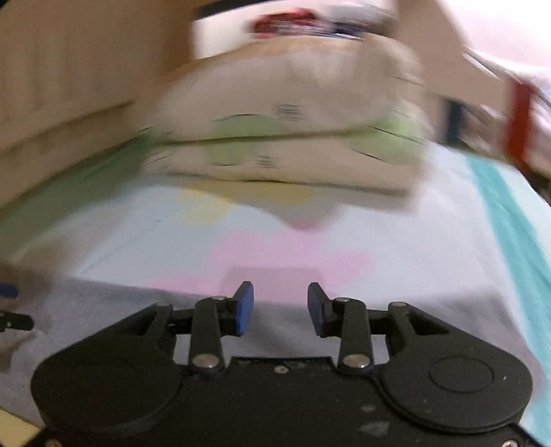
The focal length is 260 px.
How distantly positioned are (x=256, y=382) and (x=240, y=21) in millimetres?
1561

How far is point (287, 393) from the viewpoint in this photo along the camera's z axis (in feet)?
0.156

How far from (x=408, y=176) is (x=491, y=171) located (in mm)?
363

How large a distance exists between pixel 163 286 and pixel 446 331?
26.9 centimetres

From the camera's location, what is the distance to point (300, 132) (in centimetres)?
37.7

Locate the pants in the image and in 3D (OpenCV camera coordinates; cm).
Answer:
(74, 309), at (-23.6, 9.0, 21.4)

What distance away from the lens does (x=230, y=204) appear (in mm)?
399

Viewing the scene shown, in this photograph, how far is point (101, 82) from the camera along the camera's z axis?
61.7 cm

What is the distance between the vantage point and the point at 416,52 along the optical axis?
524mm

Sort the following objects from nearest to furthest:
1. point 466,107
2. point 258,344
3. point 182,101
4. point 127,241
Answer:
point 258,344 < point 127,241 < point 182,101 < point 466,107

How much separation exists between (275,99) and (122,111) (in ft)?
2.238

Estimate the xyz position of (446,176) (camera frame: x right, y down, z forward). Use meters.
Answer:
(0.344, -0.114, 0.445)

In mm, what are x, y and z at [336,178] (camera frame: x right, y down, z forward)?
(89, -84, 400)

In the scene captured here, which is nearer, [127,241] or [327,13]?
[127,241]

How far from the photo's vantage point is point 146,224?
1.211 ft

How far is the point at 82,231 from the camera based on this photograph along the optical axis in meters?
0.363

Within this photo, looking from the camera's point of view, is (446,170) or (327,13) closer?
(446,170)

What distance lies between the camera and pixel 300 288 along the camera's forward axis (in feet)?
0.826
